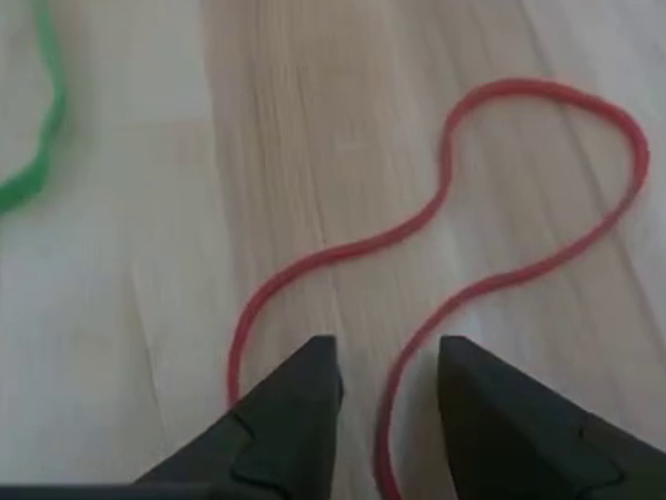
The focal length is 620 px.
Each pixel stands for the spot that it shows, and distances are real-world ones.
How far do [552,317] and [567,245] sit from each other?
1.5cm

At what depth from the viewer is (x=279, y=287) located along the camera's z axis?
0.11 metres

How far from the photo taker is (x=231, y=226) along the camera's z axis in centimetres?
11.6

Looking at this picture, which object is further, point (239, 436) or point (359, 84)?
point (359, 84)

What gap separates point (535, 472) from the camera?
6.8 centimetres

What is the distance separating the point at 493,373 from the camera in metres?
0.09

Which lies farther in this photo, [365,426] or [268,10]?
[268,10]

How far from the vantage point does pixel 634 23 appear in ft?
0.46

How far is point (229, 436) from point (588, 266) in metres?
0.08

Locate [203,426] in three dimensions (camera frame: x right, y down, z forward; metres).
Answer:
(-0.021, 0.029, 0.101)

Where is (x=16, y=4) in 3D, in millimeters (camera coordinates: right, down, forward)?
(-69, -53, 134)

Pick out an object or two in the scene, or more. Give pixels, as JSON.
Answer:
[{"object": "red band", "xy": [481, 233]}]

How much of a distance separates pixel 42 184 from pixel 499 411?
9.2 centimetres

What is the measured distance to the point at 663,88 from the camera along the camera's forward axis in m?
0.13

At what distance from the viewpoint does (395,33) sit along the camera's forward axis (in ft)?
0.45

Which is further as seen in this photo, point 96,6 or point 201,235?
point 96,6

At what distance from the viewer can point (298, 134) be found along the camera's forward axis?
12.4 cm

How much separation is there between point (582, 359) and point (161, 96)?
9.5 centimetres
